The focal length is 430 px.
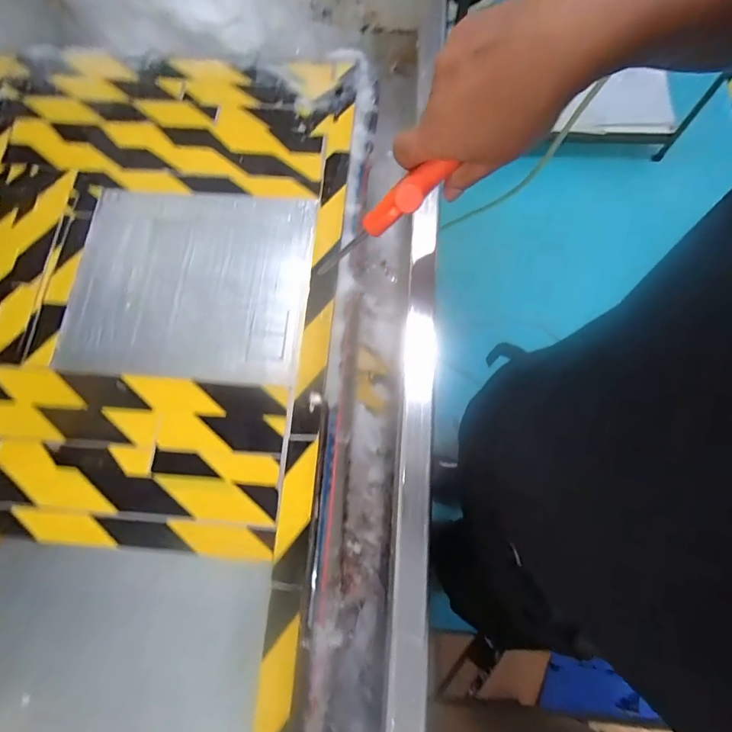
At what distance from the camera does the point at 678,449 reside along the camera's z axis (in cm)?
40.6

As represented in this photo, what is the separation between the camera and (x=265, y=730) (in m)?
0.389

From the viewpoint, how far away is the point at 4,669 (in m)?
0.394

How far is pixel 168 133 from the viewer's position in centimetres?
58.7

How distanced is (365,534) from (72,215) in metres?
0.582

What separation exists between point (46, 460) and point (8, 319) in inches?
7.12

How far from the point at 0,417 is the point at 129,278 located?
20.3 cm

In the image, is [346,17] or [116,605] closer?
[116,605]

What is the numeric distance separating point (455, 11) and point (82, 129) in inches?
69.77

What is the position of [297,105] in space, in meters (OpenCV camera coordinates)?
(-0.093, -0.355, 0.593)

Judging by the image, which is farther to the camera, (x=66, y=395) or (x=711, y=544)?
(x=66, y=395)

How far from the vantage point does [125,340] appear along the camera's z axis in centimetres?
49.6

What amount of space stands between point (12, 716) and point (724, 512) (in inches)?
25.26

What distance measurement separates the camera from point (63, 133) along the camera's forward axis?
59.1cm

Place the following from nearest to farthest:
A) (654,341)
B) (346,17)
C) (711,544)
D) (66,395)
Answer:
1. (711,544)
2. (654,341)
3. (66,395)
4. (346,17)

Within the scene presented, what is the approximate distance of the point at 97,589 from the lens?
42.6 cm

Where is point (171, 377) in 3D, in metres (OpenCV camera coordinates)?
(-0.216, 0.013, 0.483)

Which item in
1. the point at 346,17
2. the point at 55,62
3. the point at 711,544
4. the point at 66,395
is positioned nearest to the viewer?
the point at 711,544

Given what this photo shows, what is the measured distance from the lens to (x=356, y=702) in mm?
560

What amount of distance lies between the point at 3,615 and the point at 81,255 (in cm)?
38.8

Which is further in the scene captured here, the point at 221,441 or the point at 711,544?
the point at 221,441

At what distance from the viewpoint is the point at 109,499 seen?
0.442 metres

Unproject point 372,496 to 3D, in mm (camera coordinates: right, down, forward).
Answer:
(10, 193, 646)
